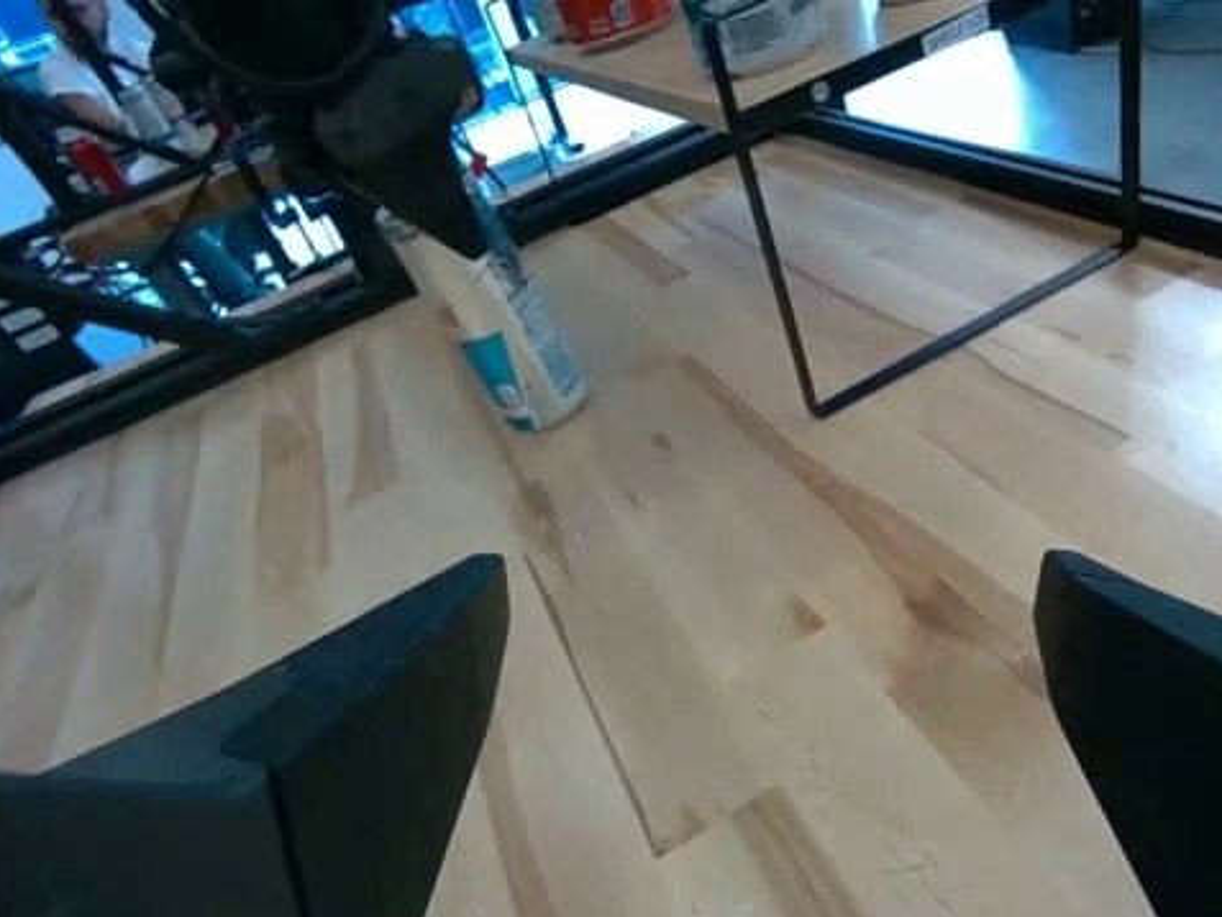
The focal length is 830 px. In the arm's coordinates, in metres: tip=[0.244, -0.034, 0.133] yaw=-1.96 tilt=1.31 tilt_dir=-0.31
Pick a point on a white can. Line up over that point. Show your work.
White can: pixel (482, 290)
Where the gripper would land: below the picture
Offset right in the picture ≈ -0.144 m
Offset up in the picture ≈ 0.305 m
Picture right, in the arm's axes = (cos(yaw), sin(yaw)) = (cos(-1.96), sin(-1.96)) = (-0.379, -0.925)
Picture up, in the arm's axes = (-sin(yaw), cos(yaw)) = (0.925, -0.379)
Move = offset right × picture right + offset up × picture up = -0.144 × (-0.379, -0.925) + 0.305 × (0.925, -0.379) = (0.337, 0.018) m
Goal = tip + move = (0.244, -0.034) + (0.337, 0.018) = (0.581, -0.016) m
Distance to move = √(0.337² + 0.018²) = 0.337 m
Already lined up (within 0.02 m)? 0.337 ≥ 0.02, so no
